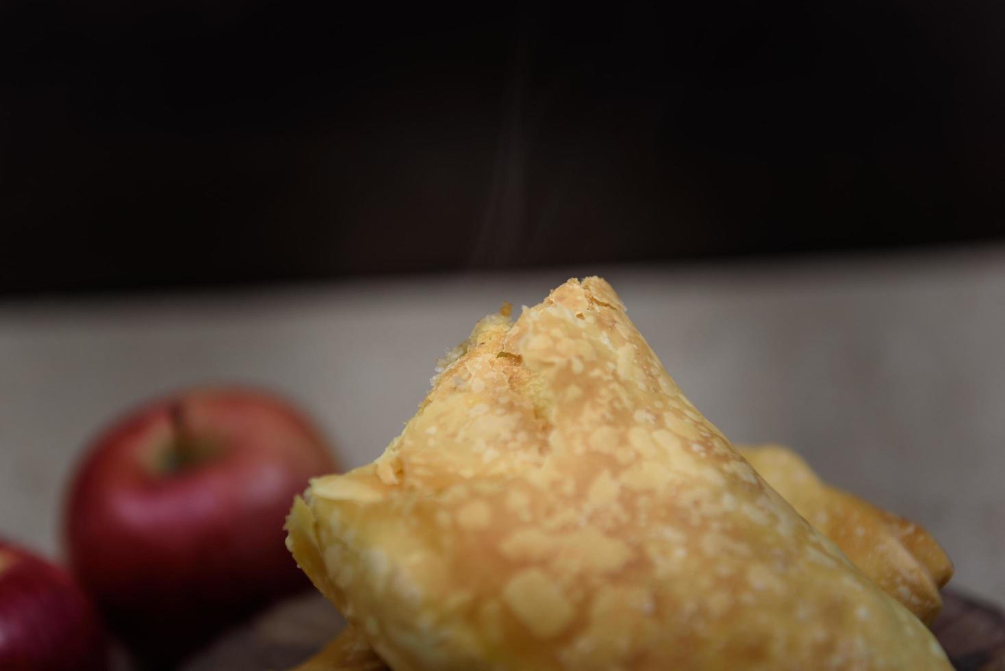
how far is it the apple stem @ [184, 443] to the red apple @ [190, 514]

28 millimeters.

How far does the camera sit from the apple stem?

445 millimeters.

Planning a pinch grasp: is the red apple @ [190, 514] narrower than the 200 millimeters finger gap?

Yes.

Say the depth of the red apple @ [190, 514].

424 millimeters.

